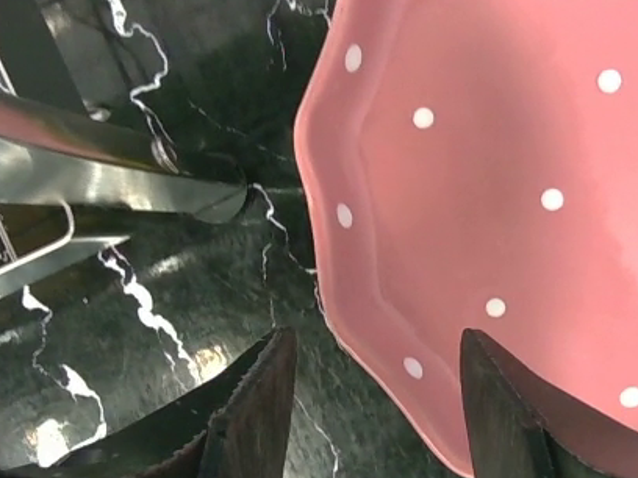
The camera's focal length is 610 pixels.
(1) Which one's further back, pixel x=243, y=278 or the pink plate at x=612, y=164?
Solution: pixel x=243, y=278
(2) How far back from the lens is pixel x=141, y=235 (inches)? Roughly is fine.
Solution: 9
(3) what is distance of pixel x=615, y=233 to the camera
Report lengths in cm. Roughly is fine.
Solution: 17
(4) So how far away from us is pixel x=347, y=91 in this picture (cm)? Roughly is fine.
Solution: 18
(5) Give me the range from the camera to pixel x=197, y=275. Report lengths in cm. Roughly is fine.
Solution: 22
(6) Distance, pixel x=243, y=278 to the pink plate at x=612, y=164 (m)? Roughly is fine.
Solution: 0.12
